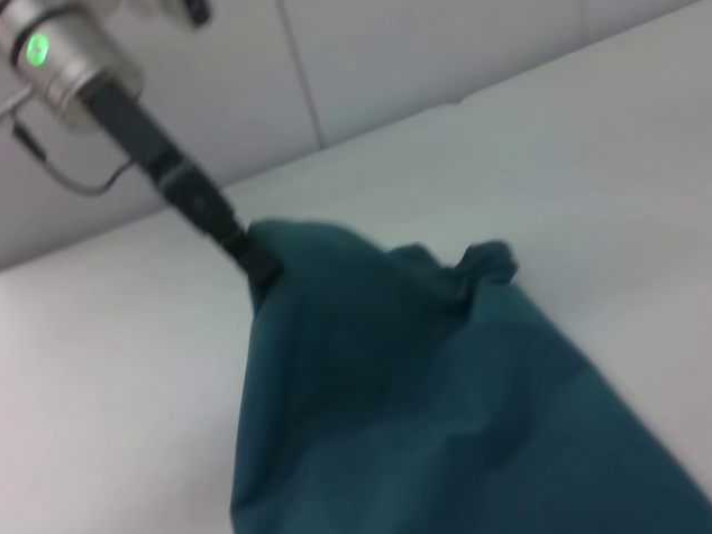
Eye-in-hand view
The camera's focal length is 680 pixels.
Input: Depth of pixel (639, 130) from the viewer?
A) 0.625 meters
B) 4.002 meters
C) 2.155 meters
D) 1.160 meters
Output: A
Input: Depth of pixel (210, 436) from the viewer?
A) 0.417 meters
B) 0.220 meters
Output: A
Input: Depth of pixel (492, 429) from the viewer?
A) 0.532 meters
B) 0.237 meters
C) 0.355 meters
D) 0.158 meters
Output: C
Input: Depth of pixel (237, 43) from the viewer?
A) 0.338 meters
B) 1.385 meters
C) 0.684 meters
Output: C
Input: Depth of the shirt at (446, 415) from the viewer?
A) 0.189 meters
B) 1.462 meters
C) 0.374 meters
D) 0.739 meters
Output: C
